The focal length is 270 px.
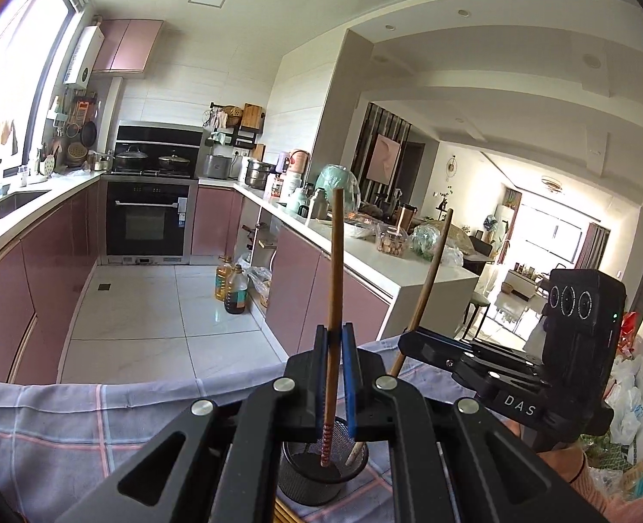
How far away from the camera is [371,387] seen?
78mm

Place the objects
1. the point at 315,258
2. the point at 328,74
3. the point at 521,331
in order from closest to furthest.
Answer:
the point at 315,258 → the point at 328,74 → the point at 521,331

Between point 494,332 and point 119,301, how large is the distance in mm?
4231

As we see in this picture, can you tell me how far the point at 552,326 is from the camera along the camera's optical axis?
138mm

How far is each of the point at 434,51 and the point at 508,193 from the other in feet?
17.437

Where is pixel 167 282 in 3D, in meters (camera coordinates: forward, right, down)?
(1.875, -1.234, 0.164)

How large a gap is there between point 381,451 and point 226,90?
2.947 m

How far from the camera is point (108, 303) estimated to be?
1381 mm

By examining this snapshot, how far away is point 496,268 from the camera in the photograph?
15.991ft

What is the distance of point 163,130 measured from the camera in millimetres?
1942

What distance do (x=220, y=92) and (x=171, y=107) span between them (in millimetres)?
524

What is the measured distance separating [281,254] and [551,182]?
17.494ft

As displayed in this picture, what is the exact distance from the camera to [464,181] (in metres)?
4.714

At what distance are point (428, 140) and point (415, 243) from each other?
387.0cm

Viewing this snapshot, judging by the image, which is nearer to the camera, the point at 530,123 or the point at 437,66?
the point at 437,66

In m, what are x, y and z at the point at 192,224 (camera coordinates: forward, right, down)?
(2.104, -1.117, -0.316)

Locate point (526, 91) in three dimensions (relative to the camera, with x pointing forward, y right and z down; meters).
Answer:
(1.231, 1.524, -1.293)

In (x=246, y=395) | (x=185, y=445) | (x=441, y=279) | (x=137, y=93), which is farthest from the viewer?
(x=137, y=93)

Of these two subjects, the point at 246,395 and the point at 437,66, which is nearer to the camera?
the point at 246,395

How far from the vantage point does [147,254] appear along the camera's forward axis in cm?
197.3

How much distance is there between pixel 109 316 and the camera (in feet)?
4.212

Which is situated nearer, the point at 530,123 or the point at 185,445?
the point at 185,445

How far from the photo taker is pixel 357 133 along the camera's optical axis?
3.217 m
